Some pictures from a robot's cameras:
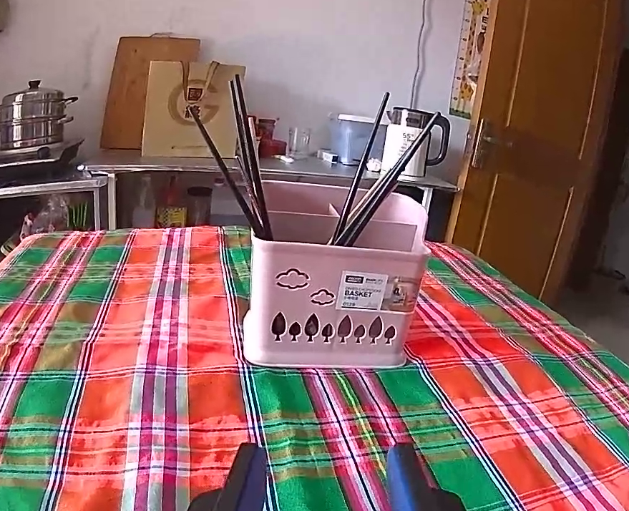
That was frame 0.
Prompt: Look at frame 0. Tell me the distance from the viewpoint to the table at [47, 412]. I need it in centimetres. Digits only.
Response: 26.1

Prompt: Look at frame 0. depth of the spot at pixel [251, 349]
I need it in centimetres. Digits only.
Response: 37.0

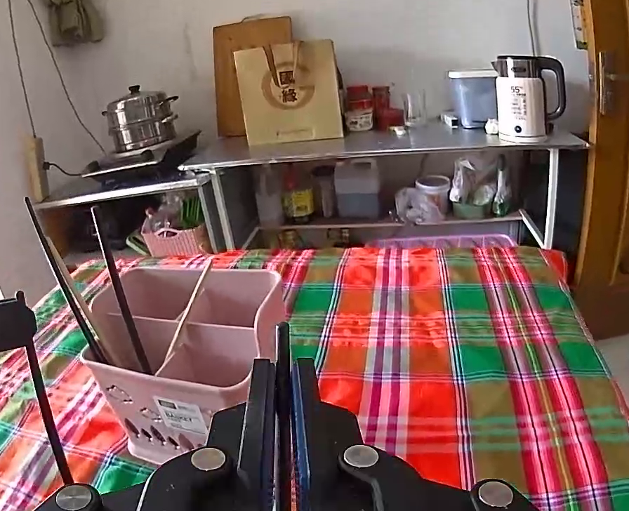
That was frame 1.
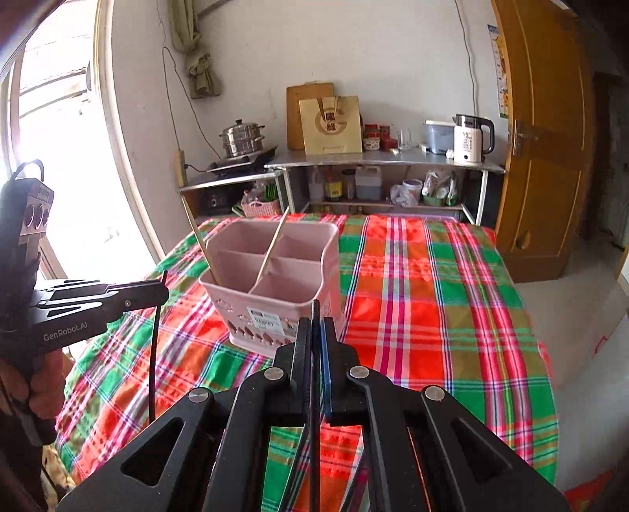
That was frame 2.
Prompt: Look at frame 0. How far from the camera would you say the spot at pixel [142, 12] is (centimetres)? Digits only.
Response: 140.0

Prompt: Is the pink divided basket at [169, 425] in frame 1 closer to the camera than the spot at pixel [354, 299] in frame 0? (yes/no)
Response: yes

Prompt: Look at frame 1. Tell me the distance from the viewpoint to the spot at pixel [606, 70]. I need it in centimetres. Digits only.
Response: 93.0

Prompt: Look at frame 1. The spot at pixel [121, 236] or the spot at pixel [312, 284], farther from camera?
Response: spot at pixel [121, 236]

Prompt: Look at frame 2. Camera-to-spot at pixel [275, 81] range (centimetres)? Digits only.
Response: 123.9

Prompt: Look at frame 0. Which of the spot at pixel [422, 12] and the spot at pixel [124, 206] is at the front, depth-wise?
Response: spot at pixel [124, 206]

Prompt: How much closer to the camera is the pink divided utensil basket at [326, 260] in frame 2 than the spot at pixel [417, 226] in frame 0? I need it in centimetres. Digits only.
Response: 17.1

